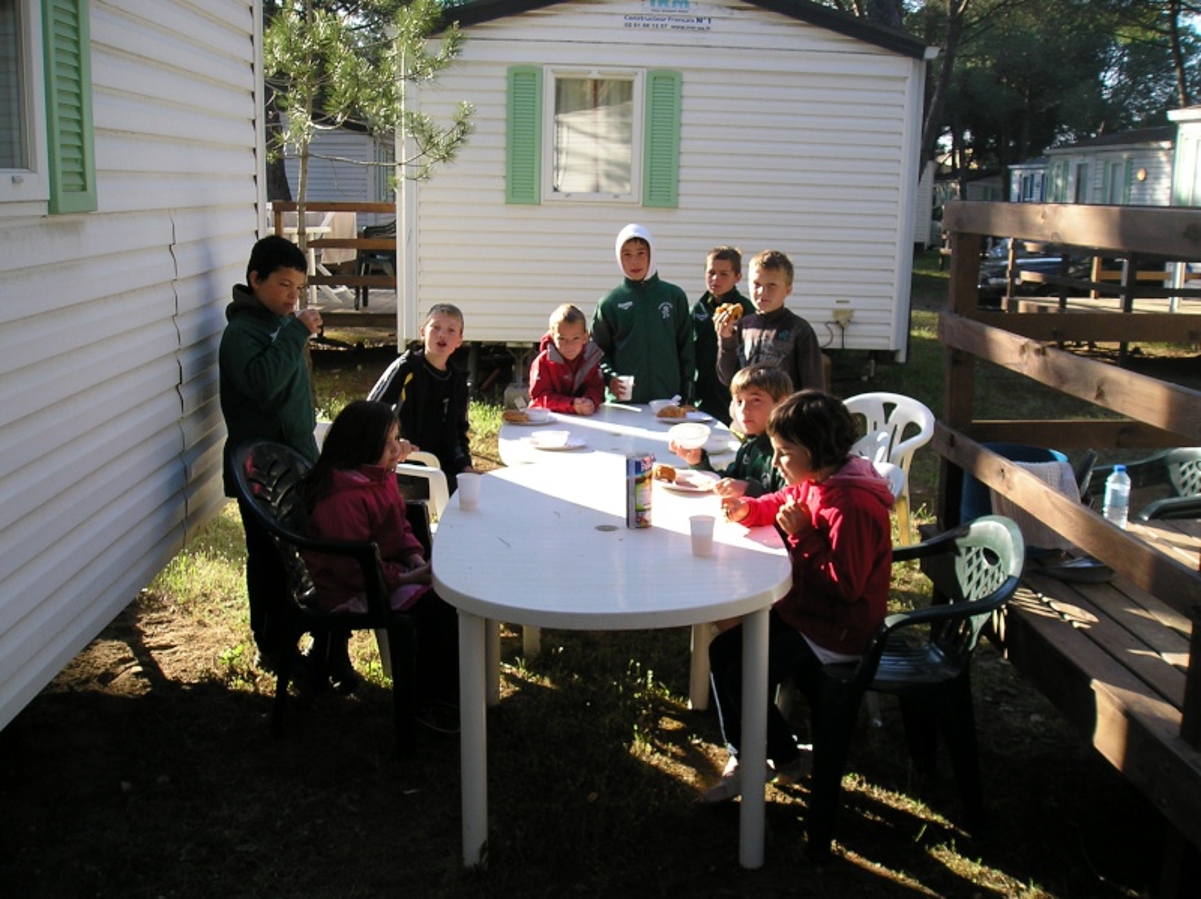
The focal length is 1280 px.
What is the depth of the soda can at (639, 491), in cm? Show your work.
Endpoints: (639, 454), (639, 528)
Physical size ≈ 21.7 cm
Apparent size = 528 - 454 = 74 px
Distance from the camera = focal length × physical size / apparent size = 1280 × 21.7 / 74 = 375.4 cm
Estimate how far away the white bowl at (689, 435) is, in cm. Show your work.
Endpoints: (668, 433), (710, 433)
Physical size ≈ 15.9 cm
Apparent size = 710 - 668 = 42 px
Distance from the camera = focal length × physical size / apparent size = 1280 × 15.9 / 42 = 484.6 cm
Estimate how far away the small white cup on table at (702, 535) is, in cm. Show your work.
Endpoints: (702, 514), (700, 557)
Physical size ≈ 11.6 cm
Apparent size = √((702 - 700)² + (557 - 514)²) = 43 px
Distance from the camera = focal length × physical size / apparent size = 1280 × 11.6 / 43 = 345.3 cm
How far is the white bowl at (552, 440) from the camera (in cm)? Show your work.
Endpoints: (530, 440), (568, 440)
Physical size ≈ 14.8 cm
Apparent size = 568 - 530 = 38 px
Distance from the camera = focal length × physical size / apparent size = 1280 × 14.8 / 38 = 498.5 cm
